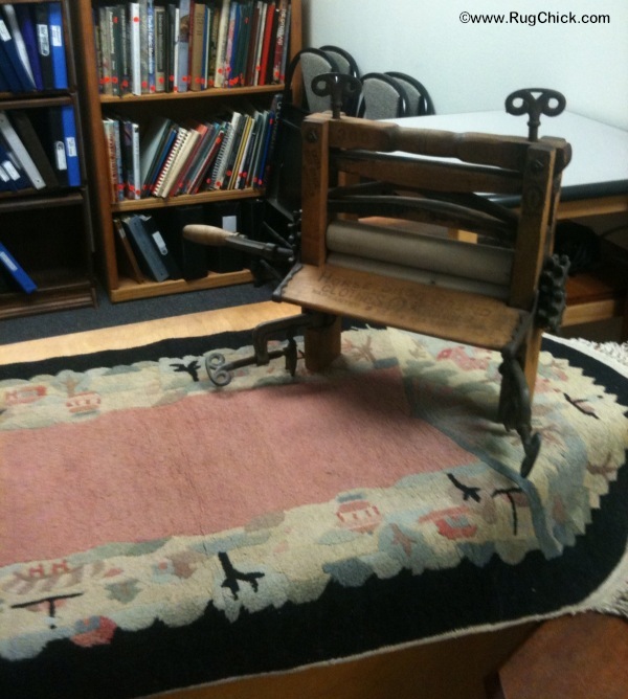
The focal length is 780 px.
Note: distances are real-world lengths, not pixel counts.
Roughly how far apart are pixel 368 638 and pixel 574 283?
1096 millimetres

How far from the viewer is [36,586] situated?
2.65ft

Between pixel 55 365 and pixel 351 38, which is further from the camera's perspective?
pixel 351 38

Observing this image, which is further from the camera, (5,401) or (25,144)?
(25,144)

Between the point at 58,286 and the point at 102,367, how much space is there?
6.02 ft

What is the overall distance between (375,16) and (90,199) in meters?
1.25

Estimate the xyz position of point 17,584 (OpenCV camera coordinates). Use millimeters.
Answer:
(-306, 242, 809)

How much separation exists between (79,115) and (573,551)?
2248 mm

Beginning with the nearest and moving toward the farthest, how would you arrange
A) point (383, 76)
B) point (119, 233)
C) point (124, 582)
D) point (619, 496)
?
point (124, 582) → point (619, 496) → point (383, 76) → point (119, 233)

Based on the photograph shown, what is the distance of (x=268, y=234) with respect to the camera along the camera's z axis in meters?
3.05

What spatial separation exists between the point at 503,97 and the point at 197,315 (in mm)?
1161

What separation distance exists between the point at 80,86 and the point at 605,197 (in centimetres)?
195

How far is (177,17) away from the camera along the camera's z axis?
2641 mm

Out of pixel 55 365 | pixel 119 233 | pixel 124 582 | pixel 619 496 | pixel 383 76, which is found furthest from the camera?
pixel 119 233

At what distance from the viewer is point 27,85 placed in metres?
2.49

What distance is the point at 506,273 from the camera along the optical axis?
0.92 metres

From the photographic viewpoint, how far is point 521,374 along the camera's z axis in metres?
0.92

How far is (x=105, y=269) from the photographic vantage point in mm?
2992

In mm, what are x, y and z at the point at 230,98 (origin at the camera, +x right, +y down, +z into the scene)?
(-332, -1000, 3129)

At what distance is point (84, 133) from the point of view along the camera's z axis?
2.78 m

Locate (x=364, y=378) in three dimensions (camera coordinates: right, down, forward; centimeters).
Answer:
(7, 4, 116)

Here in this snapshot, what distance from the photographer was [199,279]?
3076mm

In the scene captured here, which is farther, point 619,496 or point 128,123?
point 128,123
